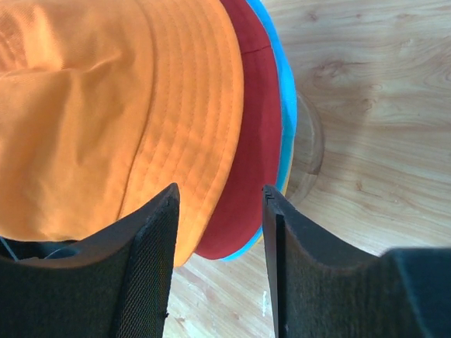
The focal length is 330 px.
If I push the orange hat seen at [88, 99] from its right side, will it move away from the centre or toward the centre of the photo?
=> away from the centre
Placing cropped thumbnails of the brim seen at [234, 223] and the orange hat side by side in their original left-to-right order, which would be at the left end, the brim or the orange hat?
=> the orange hat
